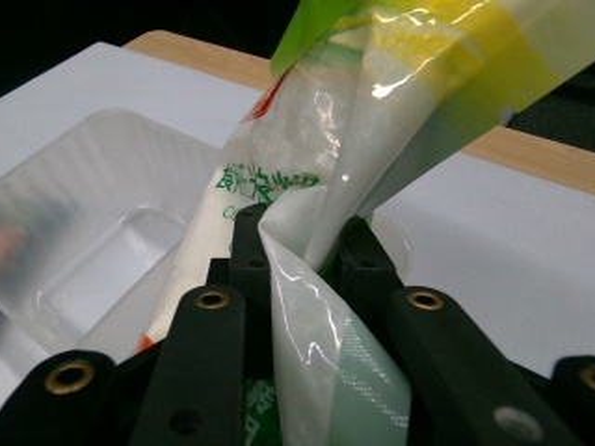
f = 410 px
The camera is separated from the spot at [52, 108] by 0.44 m.
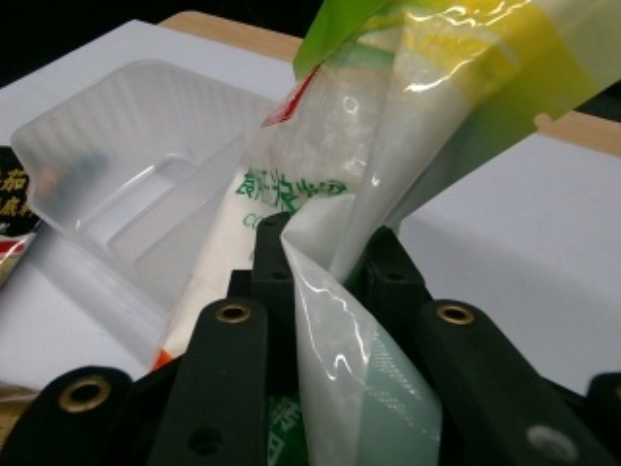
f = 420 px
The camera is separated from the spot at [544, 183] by 0.34 m.
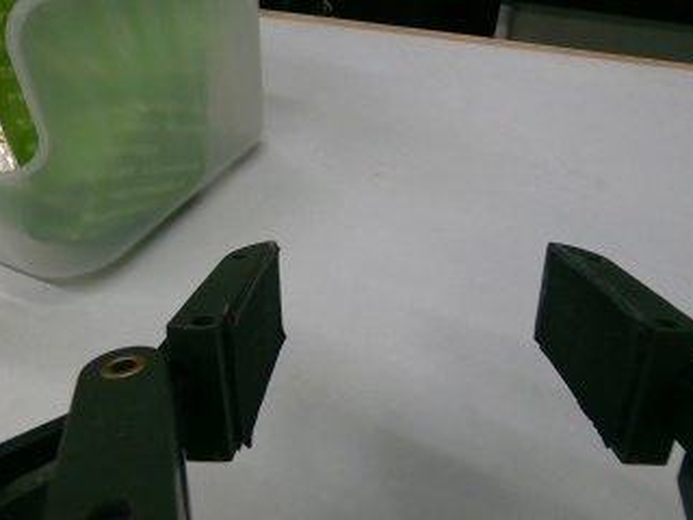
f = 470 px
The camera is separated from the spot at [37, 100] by 0.13 m.
